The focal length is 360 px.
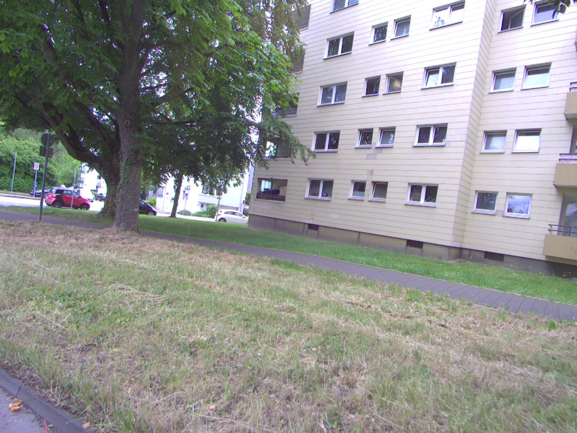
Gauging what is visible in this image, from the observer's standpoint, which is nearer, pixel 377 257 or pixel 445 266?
pixel 445 266

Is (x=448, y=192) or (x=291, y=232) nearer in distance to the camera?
(x=448, y=192)

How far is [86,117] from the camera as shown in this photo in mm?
16661

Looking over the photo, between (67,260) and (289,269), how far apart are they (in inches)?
172

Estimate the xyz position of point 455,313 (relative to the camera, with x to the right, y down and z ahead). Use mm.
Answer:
(2702, 1514, 5668)

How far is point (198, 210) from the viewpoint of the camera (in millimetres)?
49727

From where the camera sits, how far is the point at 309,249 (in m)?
13.4

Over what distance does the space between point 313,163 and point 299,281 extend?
14.9m

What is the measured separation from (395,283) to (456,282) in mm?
2940

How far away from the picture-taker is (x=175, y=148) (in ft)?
64.3

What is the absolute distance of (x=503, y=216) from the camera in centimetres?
1519

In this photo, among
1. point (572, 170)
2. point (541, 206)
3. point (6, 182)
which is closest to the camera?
point (572, 170)

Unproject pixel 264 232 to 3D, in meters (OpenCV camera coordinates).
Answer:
(-1.37, 0.92, 20.50)

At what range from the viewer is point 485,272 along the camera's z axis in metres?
12.9

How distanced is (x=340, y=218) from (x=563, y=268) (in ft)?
32.3

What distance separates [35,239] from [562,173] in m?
17.0

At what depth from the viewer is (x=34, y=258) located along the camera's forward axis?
5.80 metres

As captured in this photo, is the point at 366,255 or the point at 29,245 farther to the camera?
the point at 366,255

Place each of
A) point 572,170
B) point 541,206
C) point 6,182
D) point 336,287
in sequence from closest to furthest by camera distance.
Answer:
point 336,287 → point 572,170 → point 541,206 → point 6,182

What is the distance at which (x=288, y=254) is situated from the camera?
11.5m

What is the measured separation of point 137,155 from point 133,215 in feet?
5.07

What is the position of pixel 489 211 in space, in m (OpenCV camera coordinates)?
(9.02, -0.23, 15.76)

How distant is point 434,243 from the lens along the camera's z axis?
51.3 feet
